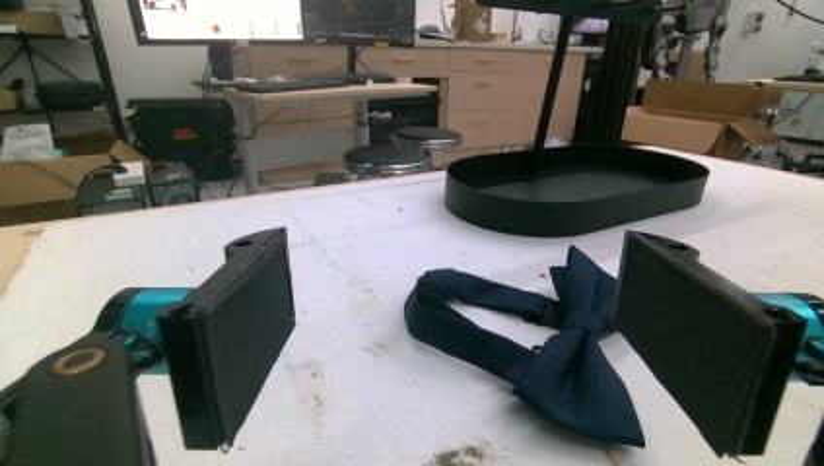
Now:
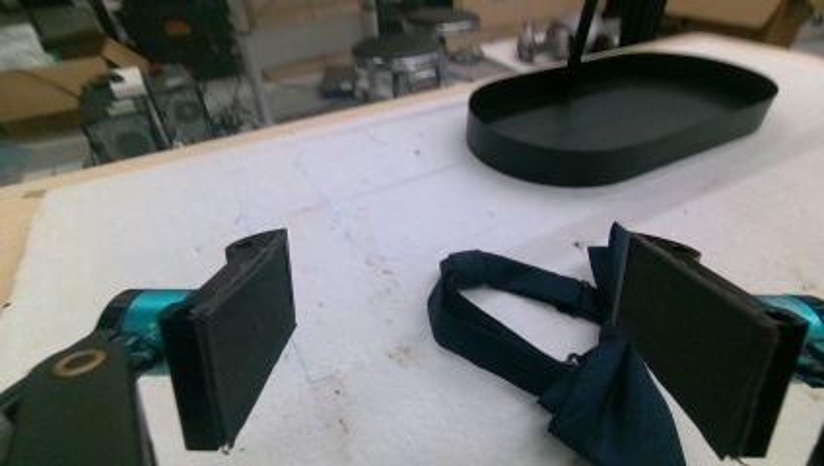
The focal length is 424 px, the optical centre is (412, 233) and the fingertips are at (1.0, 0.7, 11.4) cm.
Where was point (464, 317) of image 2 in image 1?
[437, 308]
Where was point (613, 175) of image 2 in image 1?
[576, 228]
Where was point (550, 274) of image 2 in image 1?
[517, 290]
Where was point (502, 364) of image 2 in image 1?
[471, 350]
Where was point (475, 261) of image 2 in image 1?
[449, 277]
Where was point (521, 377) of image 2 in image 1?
[489, 360]
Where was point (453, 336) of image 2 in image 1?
[427, 328]
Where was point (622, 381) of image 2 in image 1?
[580, 360]
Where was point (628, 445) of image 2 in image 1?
[587, 411]
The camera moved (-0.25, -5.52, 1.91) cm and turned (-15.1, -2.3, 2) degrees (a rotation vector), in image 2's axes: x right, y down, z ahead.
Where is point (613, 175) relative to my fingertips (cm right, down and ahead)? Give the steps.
In image 1: (576, 228)
Lens distortion: small
With the camera's turn undone = (576, 228) rotated by (15.1, 2.3, -2) degrees = (601, 106)
Disparity in y = 106 − 175 = -69 px
Pixels from centre = 106 − 233 = -127 px
Depth = (focal length × move down − pixels from centre × move ahead) / disparity = (424 × (-5.52) − (-127) × 1.91) / (-69) = (-2340.48 − (-242.57)) / (-69) = -2097.91 / (-69) = 30.4 cm
Right of the camera = (x − centre x) × depth / focal length = (613 − 412) × 30.4 / 424 = 14.4 cm
Down from the camera = (y − centre y) × depth / focal length = (175 − 233) × 30.4 / 424 = -4.2 cm
Offset = (right, down, depth) − fingertips = (14.4, -4.2, 30.4) − (1.0, 0.7, 11.4) = (13.4, -4.9, 19.0) cm
Between the fingers? no
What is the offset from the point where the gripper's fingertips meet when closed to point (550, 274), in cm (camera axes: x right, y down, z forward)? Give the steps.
In image 1: (517, 290)
Lens distortion: small
With the camera's turn undone = (517, 290) rotated by (15.1, 2.3, -2) degrees = (535, 174)
Disparity in y = 174 − 274 = -100 px
Pixels from centre = 174 − 233 = -59 px
Depth = (focal length × move down − pixels from centre × move ahead) / disparity = (424 × (-5.52) − (-59) × 1.91) / (-100) = (-2340.48 − (-112.69)) / (-100) = -2227.79 / (-100) = 22.3 cm
Right of the camera = (x − centre x) × depth / focal length = (550 − 412) × 22.3 / 424 = 7.3 cm
Down from the camera = (y − centre y) × depth / focal length = (274 − 233) × 22.3 / 424 = 2.2 cm
Offset = (right, down, depth) − fingertips = (7.3, 2.2, 22.3) − (1.0, 0.7, 11.4) = (6.3, 1.5, 10.9) cm
Between the fingers? no
